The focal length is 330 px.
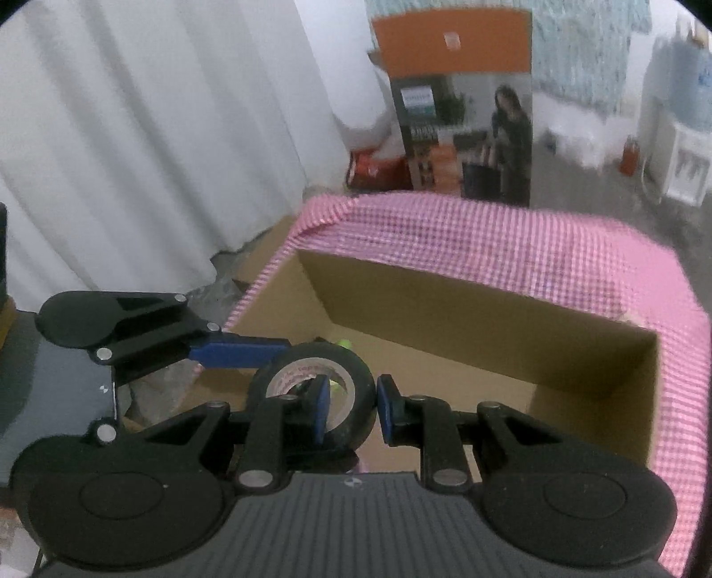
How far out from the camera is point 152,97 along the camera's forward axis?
0.801 metres

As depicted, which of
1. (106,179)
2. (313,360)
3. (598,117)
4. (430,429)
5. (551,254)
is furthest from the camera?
(598,117)

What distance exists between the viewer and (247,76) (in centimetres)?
103.7

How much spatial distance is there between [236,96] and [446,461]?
1348 millimetres

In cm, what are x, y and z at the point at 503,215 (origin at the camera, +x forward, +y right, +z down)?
(38.2, 18.9, -11.2)

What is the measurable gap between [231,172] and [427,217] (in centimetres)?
102.8

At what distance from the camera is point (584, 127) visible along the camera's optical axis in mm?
1138

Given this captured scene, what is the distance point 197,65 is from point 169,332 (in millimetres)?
1219

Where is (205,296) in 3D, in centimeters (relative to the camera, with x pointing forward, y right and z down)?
(124.6, -59.0, -3.3)

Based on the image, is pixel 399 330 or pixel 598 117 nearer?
pixel 399 330

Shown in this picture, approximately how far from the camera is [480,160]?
3.198 ft

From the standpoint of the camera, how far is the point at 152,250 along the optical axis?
1.050 metres

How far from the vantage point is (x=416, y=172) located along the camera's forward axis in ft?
3.636

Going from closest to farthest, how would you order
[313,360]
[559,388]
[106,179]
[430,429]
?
[430,429] → [313,360] → [559,388] → [106,179]

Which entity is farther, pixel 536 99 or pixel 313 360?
pixel 536 99

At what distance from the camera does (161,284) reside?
3.693 ft

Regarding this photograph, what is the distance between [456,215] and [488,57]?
0.687m

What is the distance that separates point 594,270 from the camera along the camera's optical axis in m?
0.310

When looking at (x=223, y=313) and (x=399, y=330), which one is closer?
(x=399, y=330)

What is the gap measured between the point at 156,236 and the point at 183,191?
0.190 meters

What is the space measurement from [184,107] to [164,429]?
48.49 inches

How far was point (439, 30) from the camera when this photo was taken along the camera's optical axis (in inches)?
26.23

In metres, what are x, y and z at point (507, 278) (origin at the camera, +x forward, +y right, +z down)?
(0.349, 0.174, -0.029)
